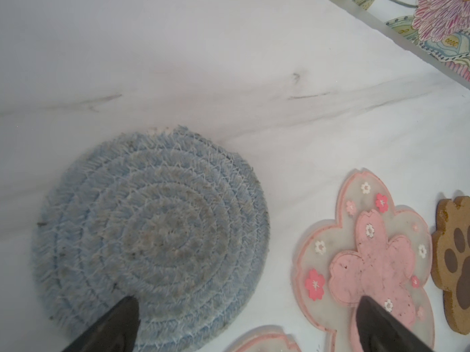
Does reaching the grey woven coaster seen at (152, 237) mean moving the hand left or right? left
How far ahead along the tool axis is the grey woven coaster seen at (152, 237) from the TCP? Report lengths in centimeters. 2.7
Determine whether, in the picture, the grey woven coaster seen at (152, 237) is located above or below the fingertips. above
